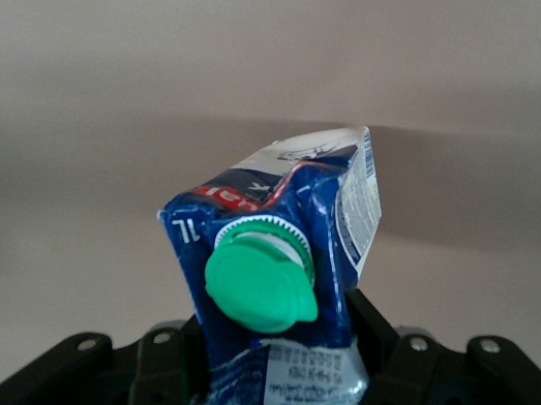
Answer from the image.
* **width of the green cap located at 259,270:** 1.3 in
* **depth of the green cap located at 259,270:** 4.6 in
